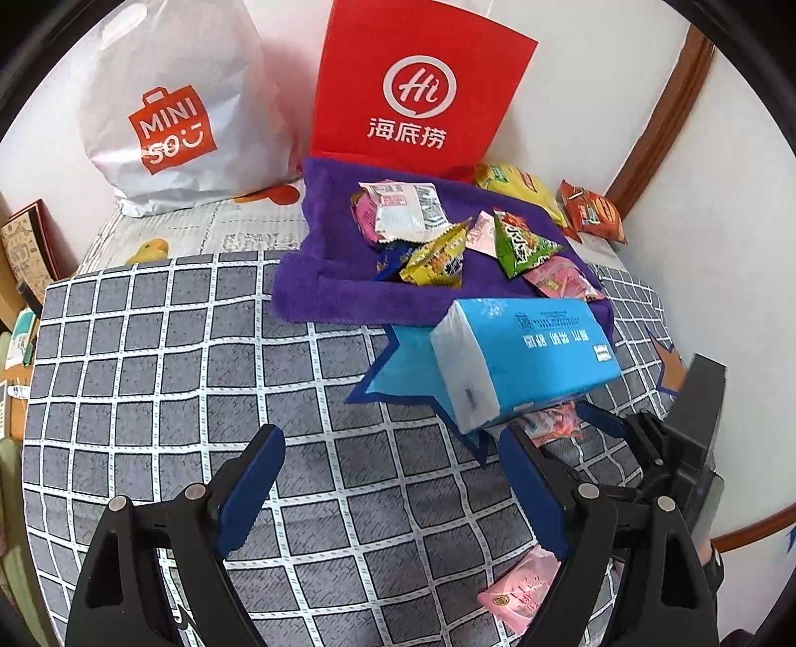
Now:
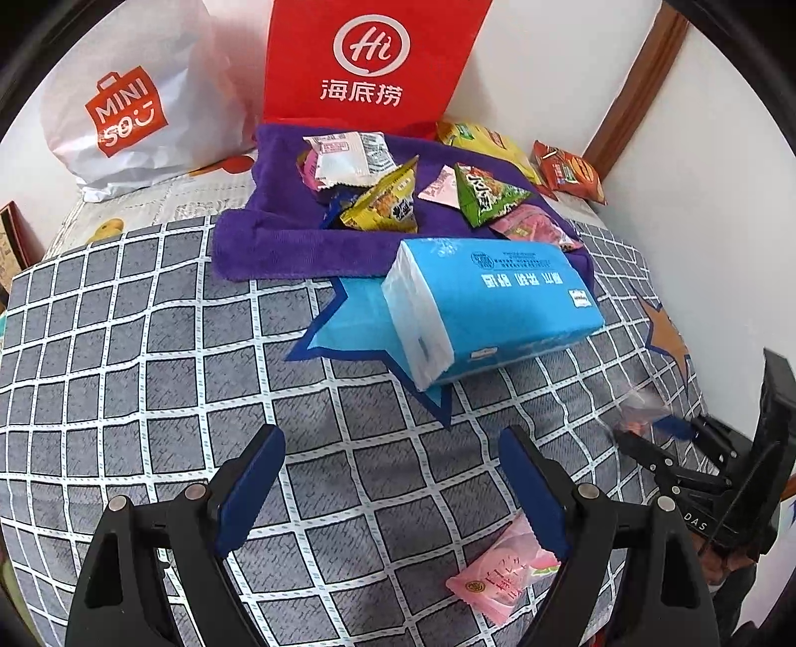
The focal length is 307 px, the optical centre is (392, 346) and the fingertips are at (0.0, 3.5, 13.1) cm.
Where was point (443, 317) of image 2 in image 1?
[491, 375]
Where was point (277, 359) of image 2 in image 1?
[338, 401]
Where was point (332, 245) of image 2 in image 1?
[389, 297]
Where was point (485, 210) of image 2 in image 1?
[521, 262]
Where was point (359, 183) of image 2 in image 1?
[416, 239]
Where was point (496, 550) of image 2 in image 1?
[519, 569]
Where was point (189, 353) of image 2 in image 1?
[250, 390]
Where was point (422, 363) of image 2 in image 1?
[467, 410]
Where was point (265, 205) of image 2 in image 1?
[323, 251]
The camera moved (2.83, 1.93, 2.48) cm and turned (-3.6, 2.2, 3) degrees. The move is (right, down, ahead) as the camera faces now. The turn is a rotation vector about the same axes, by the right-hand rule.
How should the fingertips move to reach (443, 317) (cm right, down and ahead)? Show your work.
Match in image 1: (491, 375)
Lens distortion: too large to triangulate
Depth ≈ 16.1 cm
Right of the camera = (x - centre x) × depth / focal length = (443 - 392) × 16.1 / 307 = 2.7 cm
Down from the camera = (y - centre y) × depth / focal length = (317 - 346) × 16.1 / 307 = -1.5 cm
From the fingertips = (right, down, depth) - fingertips = (2.7, -1.5, 16.1) - (0.0, 3.5, 13.1) = (2.7, -5.0, 3.0) cm
Would the fingertips close on that exact spot? no
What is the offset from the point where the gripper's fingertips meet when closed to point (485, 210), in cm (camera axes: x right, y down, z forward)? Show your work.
Match in image 1: (521, 262)
Lens distortion: too large to triangulate
Depth ≈ 26.9 cm
Right of the camera ≈ 9.1 cm
Down from the camera ≈ -13.2 cm
From the fingertips = (right, down, depth) - fingertips = (9.1, -13.2, 26.9) - (0.0, 3.5, 13.1) = (9.1, -16.7, 13.8) cm
Would the fingertips close on that exact spot? no
